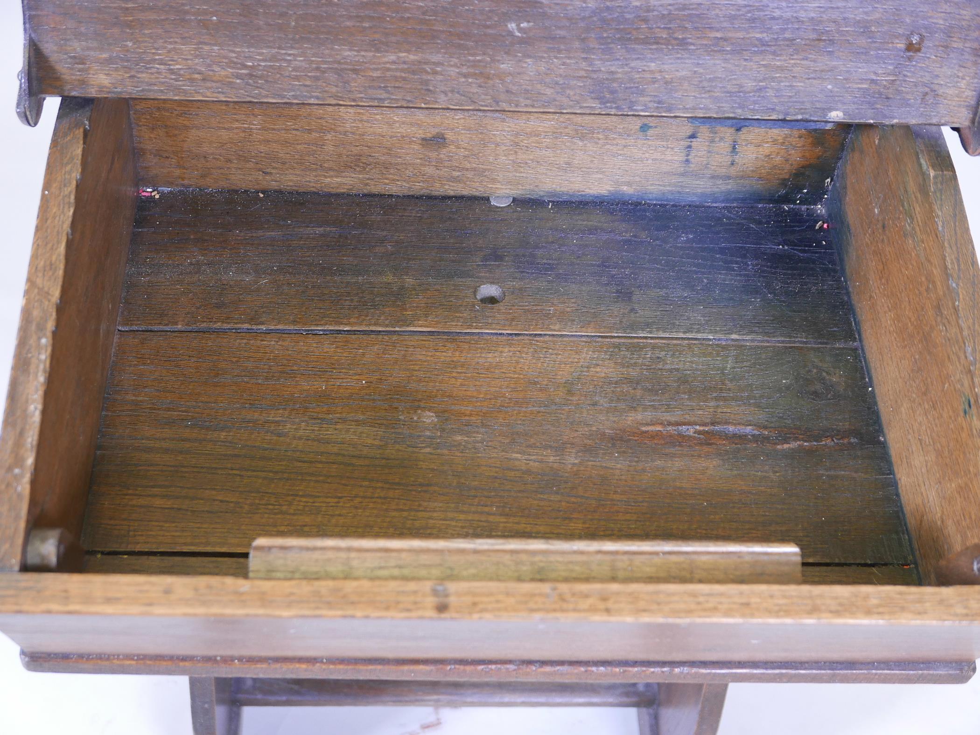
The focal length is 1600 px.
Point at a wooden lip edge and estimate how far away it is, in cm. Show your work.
Pixel: (524, 544)
Opposite edges: (254, 544), (799, 548)
Span in pixels = sqrt((799 - 254)^2 + (548 - 544)^2) = 545 px
Actual span: about 33.5 cm
Distance from the camera = focal length * actual span / span in pixels = 1600 * 33.5 / 545 = 98.3 cm
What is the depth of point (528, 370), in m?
1.18
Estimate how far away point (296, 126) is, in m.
1.21
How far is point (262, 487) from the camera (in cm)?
110.6
